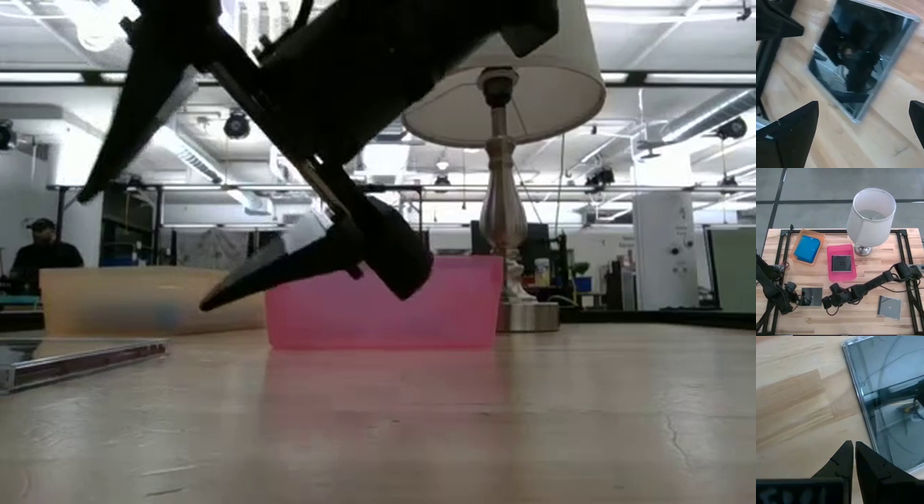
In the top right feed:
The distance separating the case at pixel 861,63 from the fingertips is 9 cm.
